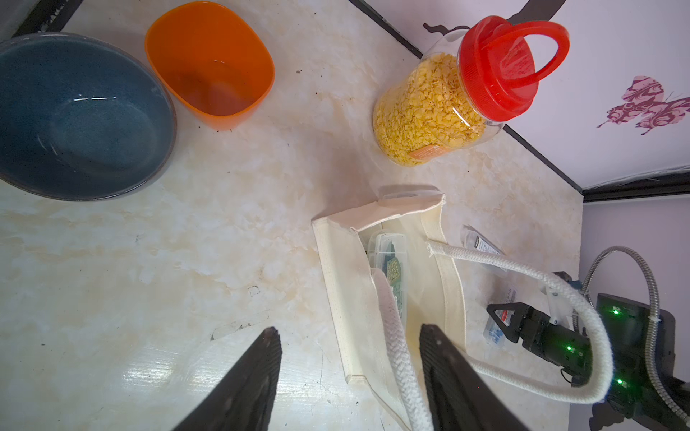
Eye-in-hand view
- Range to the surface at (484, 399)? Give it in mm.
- 63 millimetres
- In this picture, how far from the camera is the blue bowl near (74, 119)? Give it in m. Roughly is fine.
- 0.25 metres
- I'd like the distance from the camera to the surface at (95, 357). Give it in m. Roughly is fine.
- 0.25 metres
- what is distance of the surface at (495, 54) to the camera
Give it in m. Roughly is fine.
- 0.25 metres
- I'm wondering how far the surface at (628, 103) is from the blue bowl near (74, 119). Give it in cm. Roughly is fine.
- 91 centimetres
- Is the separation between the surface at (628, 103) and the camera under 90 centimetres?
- yes
